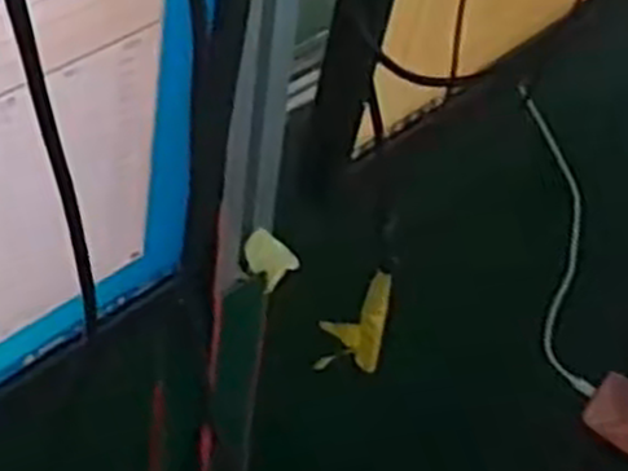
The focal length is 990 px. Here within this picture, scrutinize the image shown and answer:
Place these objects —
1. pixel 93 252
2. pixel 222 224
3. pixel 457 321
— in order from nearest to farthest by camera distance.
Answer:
pixel 93 252, pixel 222 224, pixel 457 321

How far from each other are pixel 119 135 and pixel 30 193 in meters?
0.043

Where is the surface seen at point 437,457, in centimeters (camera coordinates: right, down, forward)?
(10.1, 18.6, 84.0)

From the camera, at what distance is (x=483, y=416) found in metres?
0.850

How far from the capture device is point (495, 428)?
0.853m

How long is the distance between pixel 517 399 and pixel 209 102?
20.98 inches

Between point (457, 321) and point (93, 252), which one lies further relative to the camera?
point (457, 321)

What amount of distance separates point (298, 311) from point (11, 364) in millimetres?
482

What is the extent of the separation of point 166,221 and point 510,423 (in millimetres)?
495

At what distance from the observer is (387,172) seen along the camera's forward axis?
83.4 centimetres

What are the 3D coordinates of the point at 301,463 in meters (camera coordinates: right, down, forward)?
(-0.012, 0.199, 0.861)

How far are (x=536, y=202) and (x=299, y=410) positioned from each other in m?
0.278

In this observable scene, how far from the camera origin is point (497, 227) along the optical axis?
886 mm

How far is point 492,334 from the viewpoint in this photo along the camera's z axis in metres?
0.877

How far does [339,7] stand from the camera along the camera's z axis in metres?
0.485

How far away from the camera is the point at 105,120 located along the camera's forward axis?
371 millimetres

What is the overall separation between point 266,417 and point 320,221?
0.580 ft

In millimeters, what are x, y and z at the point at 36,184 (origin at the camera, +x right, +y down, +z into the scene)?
(-103, -19, 359)

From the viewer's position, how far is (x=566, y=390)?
0.900 m

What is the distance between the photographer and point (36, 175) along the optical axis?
0.356 m

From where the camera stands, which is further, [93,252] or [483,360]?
[483,360]

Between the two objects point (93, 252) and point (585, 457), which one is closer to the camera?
point (93, 252)

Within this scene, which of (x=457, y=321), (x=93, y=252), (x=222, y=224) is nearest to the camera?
(x=93, y=252)
